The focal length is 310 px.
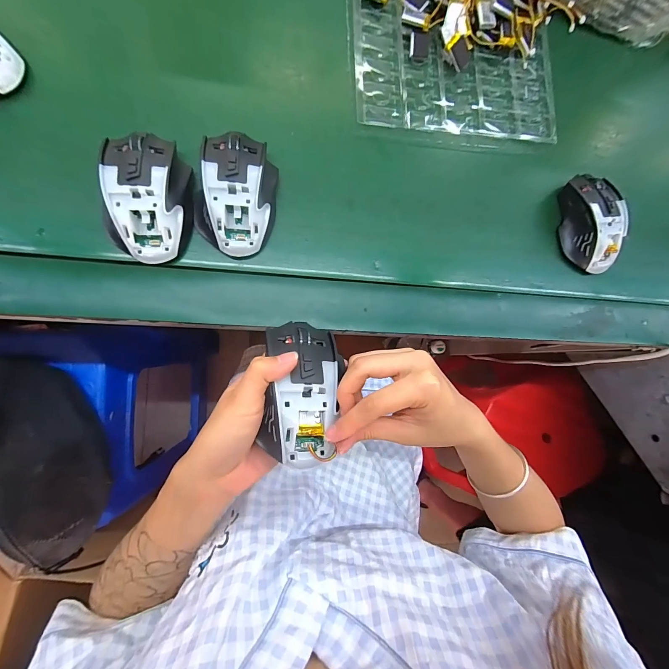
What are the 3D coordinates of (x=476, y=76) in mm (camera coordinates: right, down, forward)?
(169, -307, 368)

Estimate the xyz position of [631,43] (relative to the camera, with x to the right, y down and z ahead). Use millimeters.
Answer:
(403, -394, 419)

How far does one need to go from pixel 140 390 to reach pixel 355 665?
0.986 m

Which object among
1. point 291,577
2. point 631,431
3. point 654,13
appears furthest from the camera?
point 631,431

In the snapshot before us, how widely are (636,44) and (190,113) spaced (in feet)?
2.483

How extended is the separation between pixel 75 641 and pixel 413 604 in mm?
252

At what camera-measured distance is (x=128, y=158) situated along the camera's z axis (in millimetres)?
256

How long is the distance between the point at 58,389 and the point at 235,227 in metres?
0.350

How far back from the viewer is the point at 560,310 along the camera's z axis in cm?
36.4

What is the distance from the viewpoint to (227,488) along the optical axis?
22.1 cm

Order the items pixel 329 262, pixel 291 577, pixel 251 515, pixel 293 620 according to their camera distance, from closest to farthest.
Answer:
pixel 293 620 < pixel 291 577 < pixel 251 515 < pixel 329 262

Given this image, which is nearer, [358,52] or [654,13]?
[358,52]

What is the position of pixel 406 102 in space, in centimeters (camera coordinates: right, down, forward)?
(8.1, -26.1, 34.8)

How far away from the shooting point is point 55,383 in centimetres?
42.0

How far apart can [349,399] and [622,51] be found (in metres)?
0.623

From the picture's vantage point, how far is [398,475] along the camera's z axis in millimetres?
449

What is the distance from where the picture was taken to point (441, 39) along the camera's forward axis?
1.172 ft

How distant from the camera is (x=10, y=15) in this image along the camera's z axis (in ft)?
1.705

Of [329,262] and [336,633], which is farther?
[329,262]

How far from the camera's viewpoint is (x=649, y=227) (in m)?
0.516

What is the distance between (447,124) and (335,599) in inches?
18.58

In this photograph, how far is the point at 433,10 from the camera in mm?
354

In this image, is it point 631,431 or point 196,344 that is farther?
point 196,344
